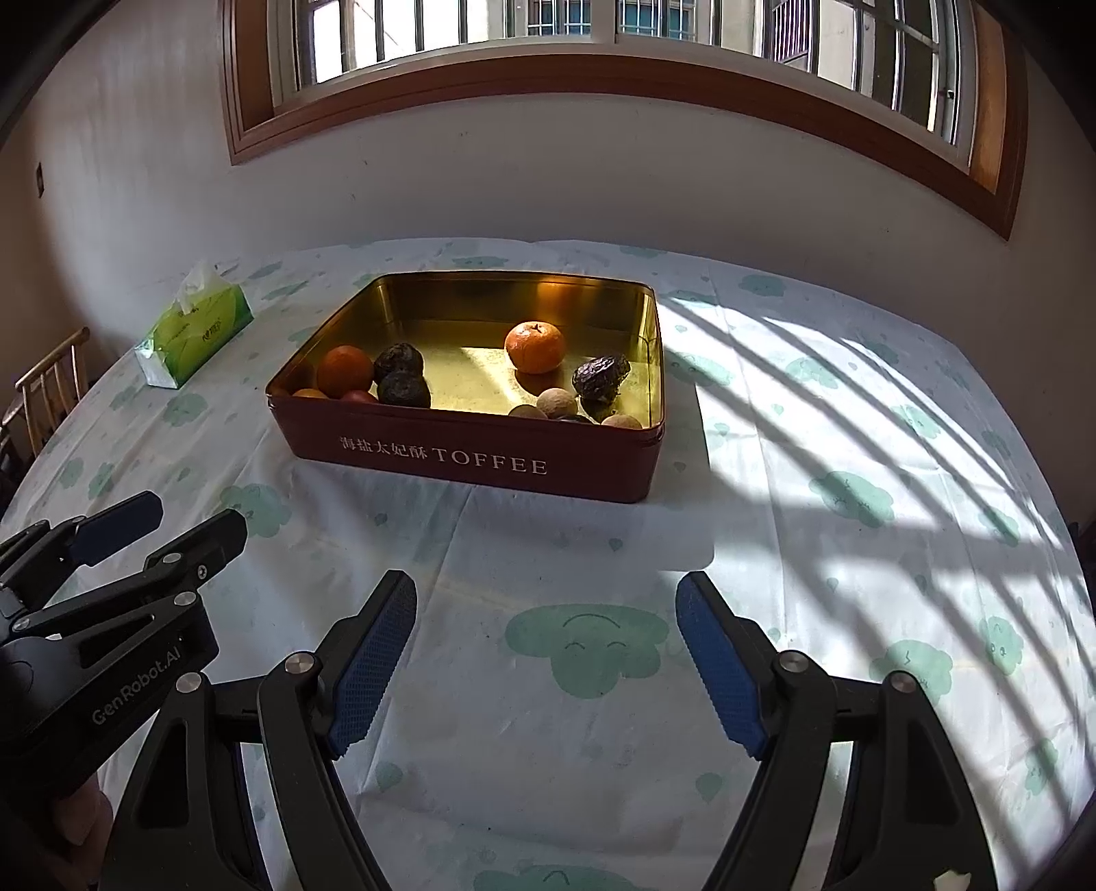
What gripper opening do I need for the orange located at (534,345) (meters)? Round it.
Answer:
0.04 m
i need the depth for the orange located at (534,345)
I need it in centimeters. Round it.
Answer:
28 cm
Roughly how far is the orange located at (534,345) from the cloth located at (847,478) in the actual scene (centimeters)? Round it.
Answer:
23 cm
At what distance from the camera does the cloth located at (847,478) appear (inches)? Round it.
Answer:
9 in
